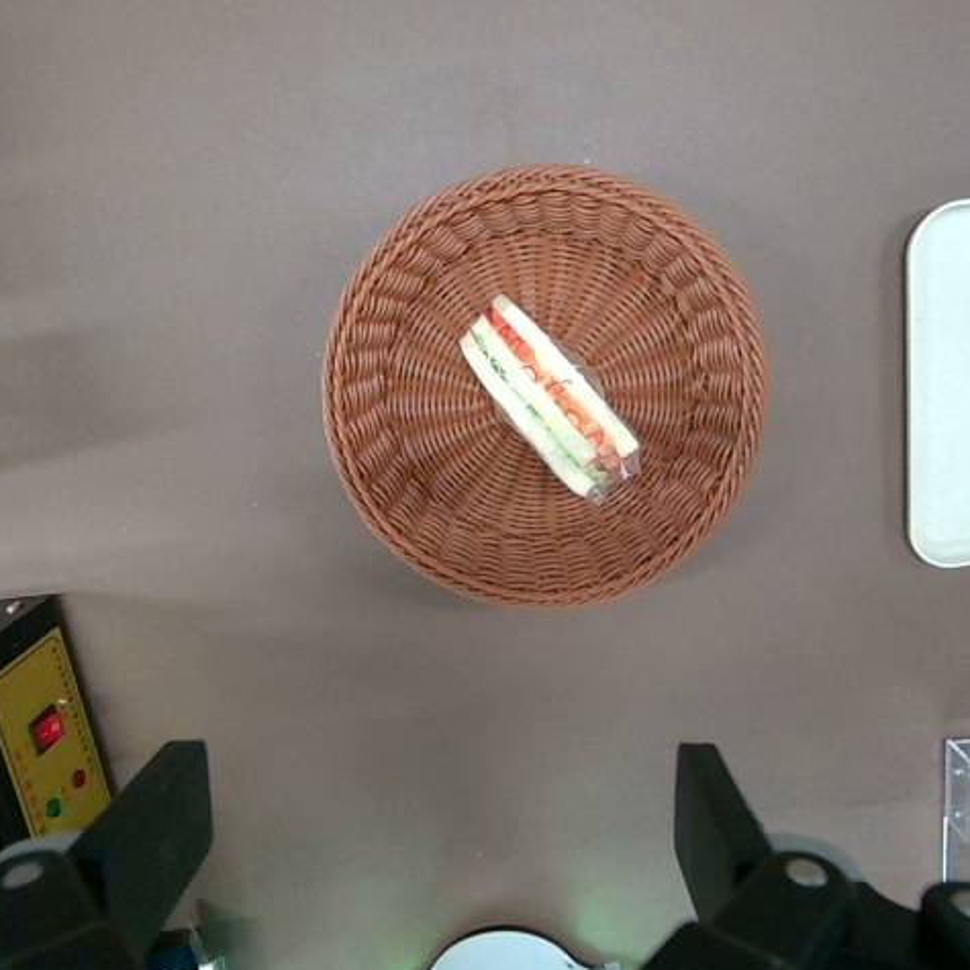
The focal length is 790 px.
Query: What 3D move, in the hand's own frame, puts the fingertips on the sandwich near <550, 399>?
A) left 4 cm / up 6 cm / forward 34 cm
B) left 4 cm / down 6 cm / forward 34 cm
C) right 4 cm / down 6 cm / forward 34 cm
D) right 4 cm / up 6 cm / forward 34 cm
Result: D)
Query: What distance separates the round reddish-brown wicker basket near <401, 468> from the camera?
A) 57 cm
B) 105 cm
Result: A)
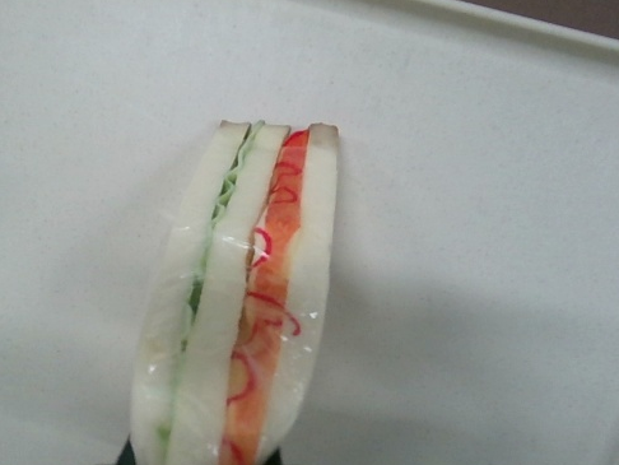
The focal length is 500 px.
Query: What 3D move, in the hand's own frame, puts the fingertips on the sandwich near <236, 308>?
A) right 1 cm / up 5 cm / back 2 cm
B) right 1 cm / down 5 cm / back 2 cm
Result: A)
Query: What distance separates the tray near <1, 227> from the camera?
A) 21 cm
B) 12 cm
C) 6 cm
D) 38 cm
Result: A)
